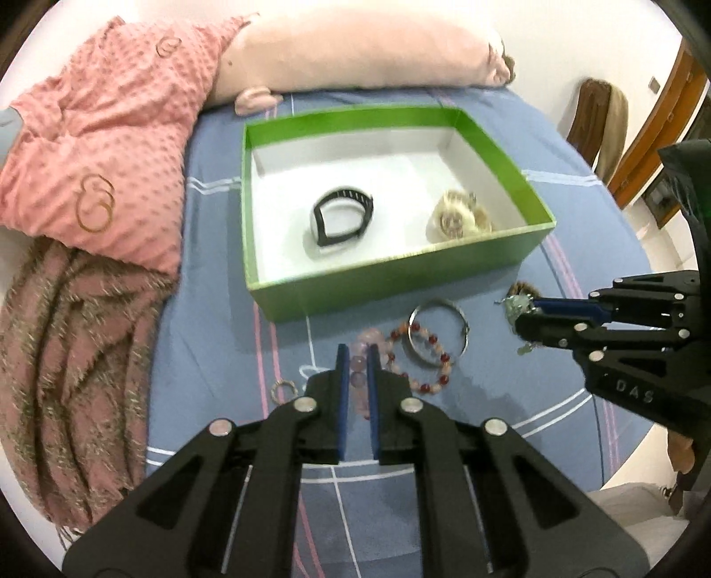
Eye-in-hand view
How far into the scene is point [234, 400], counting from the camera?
199mm
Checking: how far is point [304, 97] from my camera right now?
408mm
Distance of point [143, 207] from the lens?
197mm
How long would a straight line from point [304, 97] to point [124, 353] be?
479mm
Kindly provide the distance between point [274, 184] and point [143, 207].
157mm
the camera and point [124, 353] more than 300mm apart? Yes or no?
No
